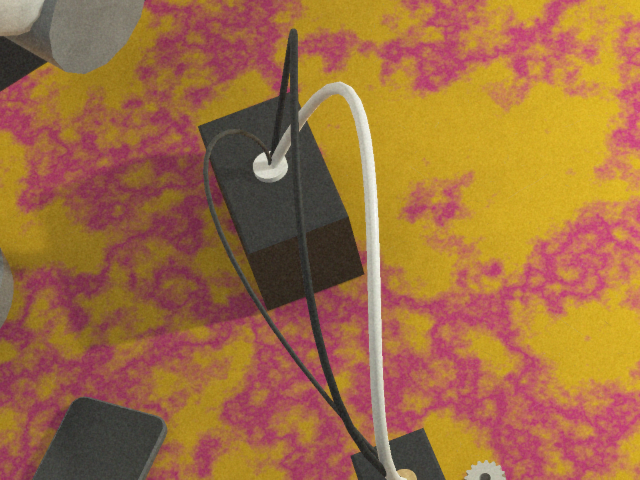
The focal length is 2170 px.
The distance between the camera and point (318, 212) comes out to 155 cm.
As far as I can tell, point (247, 242) is 155 cm from the camera.
Point (152, 41) is at a depth of 178 cm.
The camera sees point (232, 181) at a depth of 158 cm.
Taking depth into account, point (318, 212) and point (62, 430) are 24 cm apart.
